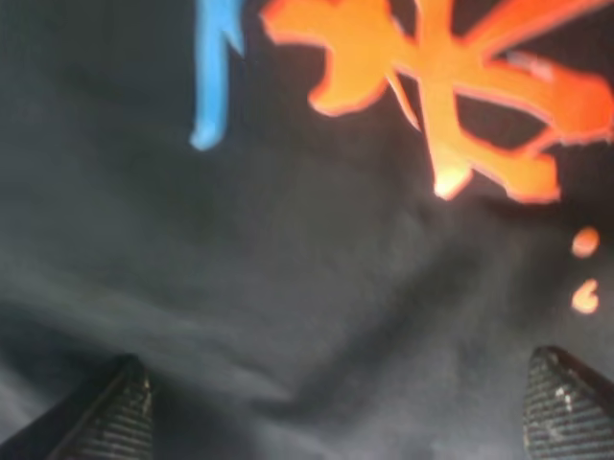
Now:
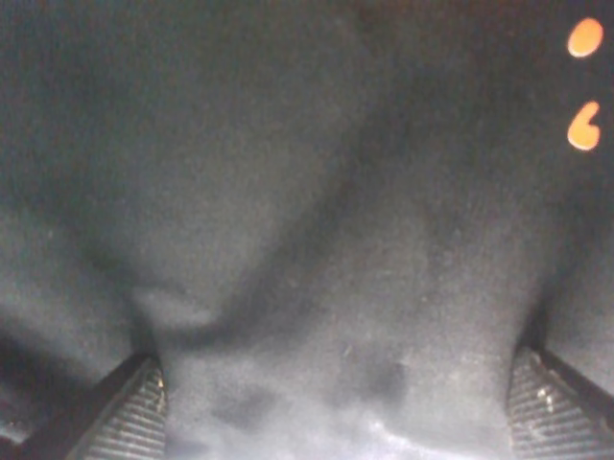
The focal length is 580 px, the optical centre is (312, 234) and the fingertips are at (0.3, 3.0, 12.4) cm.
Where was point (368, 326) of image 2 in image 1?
[409, 420]
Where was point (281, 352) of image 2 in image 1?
[341, 431]
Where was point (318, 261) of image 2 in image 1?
[374, 369]
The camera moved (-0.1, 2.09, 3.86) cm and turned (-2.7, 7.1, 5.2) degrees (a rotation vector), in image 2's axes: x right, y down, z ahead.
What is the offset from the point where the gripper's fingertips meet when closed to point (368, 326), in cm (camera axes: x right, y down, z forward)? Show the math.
In image 1: (409, 420)
Lens distortion: small
Without the rotation = (409, 420) rotated by (2.7, -7.1, -5.2) degrees = (350, 382)
Shift in y = 382 − 326 = 56 px
Pixels from centre = 382 − 234 = 148 px
Depth = (focal length × move down − pixels from centre × move ahead) ÷ shift = (580 × 2.09 − 148 × 3.86) ÷ 56 = (1212.2 − 571.28) ÷ 56 = 640.92 ÷ 56 = 11.4 cm
Right of the camera = (x − centre x) × depth ÷ focal length = (368 − 312) × 11.4 ÷ 580 = 1.1 cm
Down from the camera = (y − centre y) × depth ÷ focal length = (326 − 234) × 11.4 ÷ 580 = 1.8 cm
Offset = (right, down, depth) − fingertips = (1.1, 1.8, 11.4) − (0.3, 3.0, 12.4) = (0.8, -1.2, -1.0) cm
Is that point where the fingertips would close? maybe
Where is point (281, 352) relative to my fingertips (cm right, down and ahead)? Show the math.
In image 1: (341, 431)
Lens distortion: small
Without the rotation = (341, 431) rotated by (2.7, -7.1, -5.2) degrees = (285, 401)
Shift in y = 401 − 352 = 49 px
Pixels from centre = 401 − 234 = 167 px
Depth = (focal length × move down − pixels from centre × move ahead) ÷ shift = (580 × 2.09 − 167 × 3.86) ÷ 49 = (1212.2 − 644.62) ÷ 49 = 567.58 ÷ 49 = 11.6 cm
Right of the camera = (x − centre x) × depth ÷ focal length = (281 − 312) × 11.6 ÷ 580 = -0.6 cm
Down from the camera = (y − centre y) × depth ÷ focal length = (352 − 234) × 11.6 ÷ 580 = 2.4 cm
Offset = (right, down, depth) − fingertips = (-0.6, 2.4, 11.6) − (0.3, 3.0, 12.4) = (-0.9, -0.6, -0.8) cm
Is that point where the fingertips would close? yes
